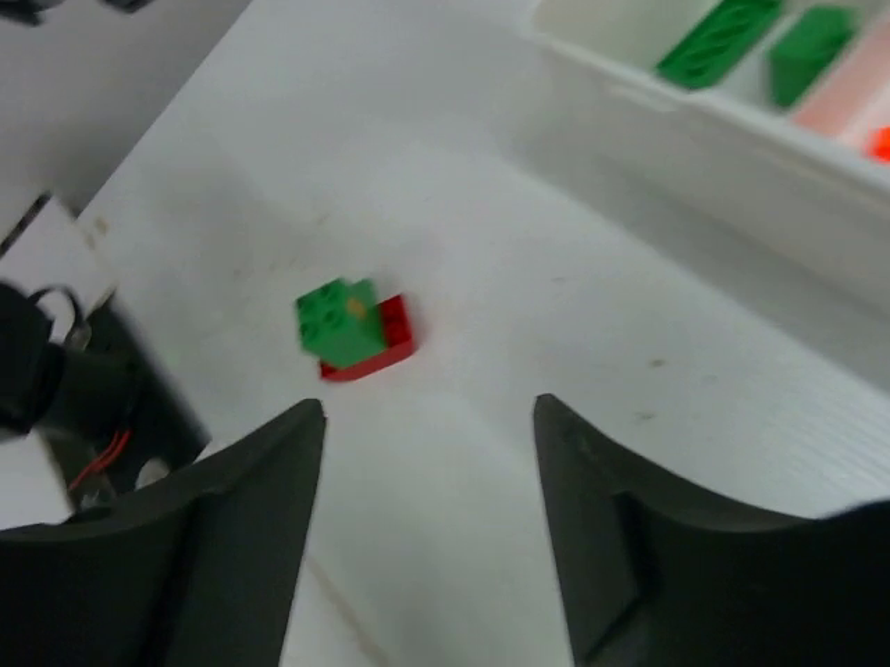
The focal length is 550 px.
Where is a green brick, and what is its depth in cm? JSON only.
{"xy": [341, 327], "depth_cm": 27.6}
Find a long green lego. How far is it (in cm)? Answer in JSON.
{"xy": [823, 31], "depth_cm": 25.2}
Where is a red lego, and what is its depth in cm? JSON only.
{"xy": [397, 325], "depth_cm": 31.2}
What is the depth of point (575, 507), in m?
0.104
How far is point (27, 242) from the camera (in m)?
0.550
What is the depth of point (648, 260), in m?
0.281
